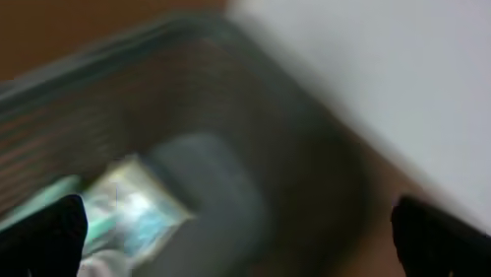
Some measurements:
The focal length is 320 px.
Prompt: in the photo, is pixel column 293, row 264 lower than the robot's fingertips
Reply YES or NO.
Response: YES

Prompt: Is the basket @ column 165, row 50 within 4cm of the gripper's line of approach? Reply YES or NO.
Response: NO

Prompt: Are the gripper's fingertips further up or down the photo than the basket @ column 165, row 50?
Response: down

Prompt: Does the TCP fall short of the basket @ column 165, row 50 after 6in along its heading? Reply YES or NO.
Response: YES

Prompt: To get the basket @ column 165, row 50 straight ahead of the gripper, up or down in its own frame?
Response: down

